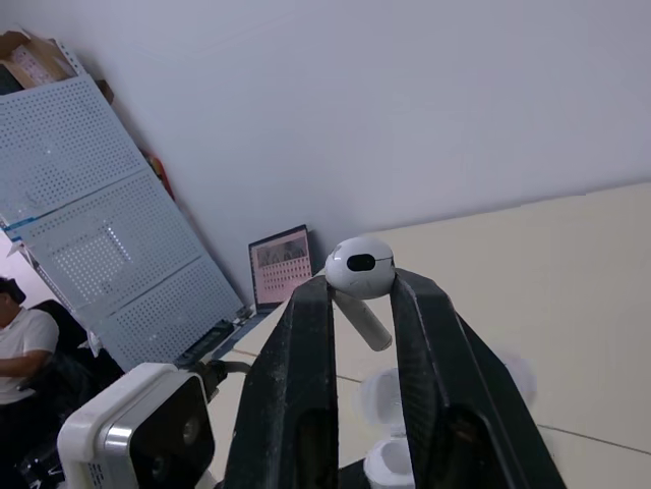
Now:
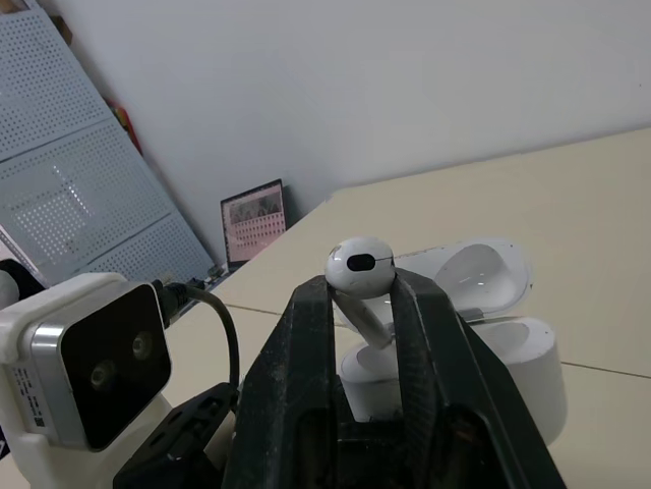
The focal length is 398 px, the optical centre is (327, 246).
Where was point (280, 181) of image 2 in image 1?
[305, 226]
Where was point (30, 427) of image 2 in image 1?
out of view
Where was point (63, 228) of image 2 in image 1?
[101, 273]
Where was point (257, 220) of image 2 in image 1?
[284, 264]
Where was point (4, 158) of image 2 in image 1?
[51, 210]
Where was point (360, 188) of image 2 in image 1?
[383, 234]
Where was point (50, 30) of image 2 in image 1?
[95, 92]
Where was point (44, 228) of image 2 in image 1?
[84, 274]
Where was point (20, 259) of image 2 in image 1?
[61, 299]
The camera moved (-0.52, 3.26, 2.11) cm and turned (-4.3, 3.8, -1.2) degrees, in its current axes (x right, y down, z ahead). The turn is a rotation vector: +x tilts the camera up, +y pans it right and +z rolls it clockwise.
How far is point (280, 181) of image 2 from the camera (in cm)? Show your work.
Same point in image 1: (305, 226)
Lens distortion: small
Without the rotation = (305, 226) rotated by (4.3, -3.8, 1.2) degrees = (279, 195)
Disparity in y = 195 - 181 = 14 px
Pixels from centre = 195 - 246 = -51 px
Depth = (focal length × move down - pixels from centre × move ahead) / disparity = (398 × 3.26 - (-51) × 2.11) / 14 = (1297.48 - (-107.61)) / 14 = 1405.09 / 14 = 100.4 cm
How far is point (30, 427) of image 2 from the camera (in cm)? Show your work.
Same point in image 1: out of view, so can't triangulate
Estimated depth ≈ 11.2 cm
